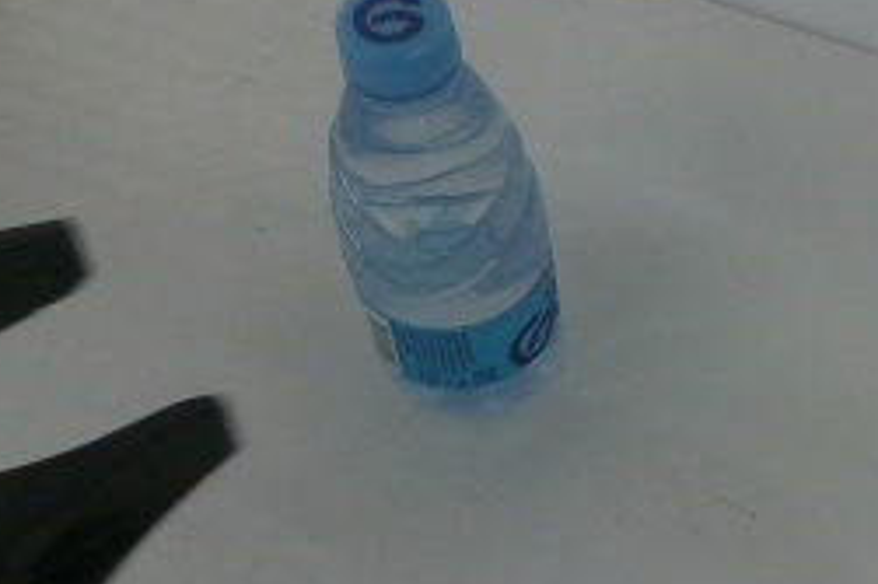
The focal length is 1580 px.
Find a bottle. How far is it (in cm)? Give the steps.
Position in the image: (442, 197)
Opposite edges: (333, 217), (526, 153)
Span in pixels = √((526 - 333)² + (217 - 153)²) = 203 px
Actual span ≈ 6.1 cm
Depth = focal length × actual span / span in pixels = 1580 × 6.1 / 203 = 47.5 cm
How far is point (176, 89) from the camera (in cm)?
64.1
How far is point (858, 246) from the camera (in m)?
0.60
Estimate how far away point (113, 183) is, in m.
0.61
